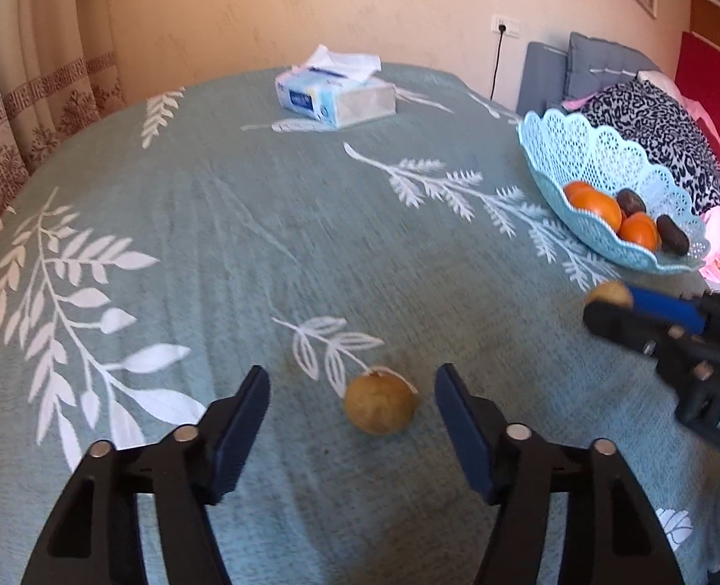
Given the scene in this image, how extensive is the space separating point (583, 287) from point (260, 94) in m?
0.440

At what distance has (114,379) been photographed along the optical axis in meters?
0.126

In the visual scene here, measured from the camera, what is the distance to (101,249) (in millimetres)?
184

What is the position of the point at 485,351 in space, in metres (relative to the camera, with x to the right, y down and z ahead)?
(0.064, 0.030, 0.151)

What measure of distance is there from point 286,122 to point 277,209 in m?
0.166

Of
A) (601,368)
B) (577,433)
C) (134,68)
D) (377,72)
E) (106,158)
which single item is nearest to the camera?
(577,433)

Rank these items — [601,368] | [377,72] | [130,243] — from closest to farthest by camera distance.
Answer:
1. [601,368]
2. [130,243]
3. [377,72]

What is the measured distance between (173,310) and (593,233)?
0.269 m

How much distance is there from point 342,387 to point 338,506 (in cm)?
5.4

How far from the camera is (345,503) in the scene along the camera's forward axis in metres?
0.104

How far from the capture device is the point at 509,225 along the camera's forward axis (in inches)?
8.59

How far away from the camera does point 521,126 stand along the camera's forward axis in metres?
0.225

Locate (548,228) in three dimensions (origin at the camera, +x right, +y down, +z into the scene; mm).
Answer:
(154, -51, 222)

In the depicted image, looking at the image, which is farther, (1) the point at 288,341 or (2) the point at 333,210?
(2) the point at 333,210

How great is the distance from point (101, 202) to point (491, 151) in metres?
0.403

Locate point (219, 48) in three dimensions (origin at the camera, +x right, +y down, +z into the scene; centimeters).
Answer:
(-44.9, -79.0, 72.5)

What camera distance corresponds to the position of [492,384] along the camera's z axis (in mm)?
140

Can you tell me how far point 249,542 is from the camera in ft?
0.291

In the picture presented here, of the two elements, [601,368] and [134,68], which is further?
[134,68]

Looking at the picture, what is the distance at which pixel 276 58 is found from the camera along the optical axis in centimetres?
82.8

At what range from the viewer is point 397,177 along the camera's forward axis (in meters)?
0.247

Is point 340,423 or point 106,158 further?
point 106,158

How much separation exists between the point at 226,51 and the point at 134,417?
1.102 m
